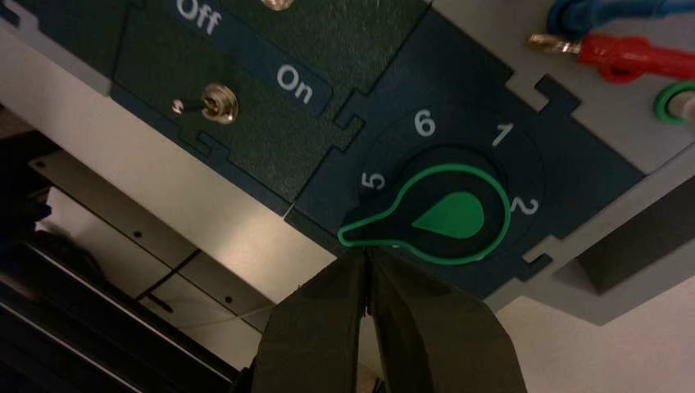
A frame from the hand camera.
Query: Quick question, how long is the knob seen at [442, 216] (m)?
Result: 0.058
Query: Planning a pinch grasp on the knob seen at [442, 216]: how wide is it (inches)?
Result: 1.5
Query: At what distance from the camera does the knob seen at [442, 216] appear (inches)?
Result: 5.0
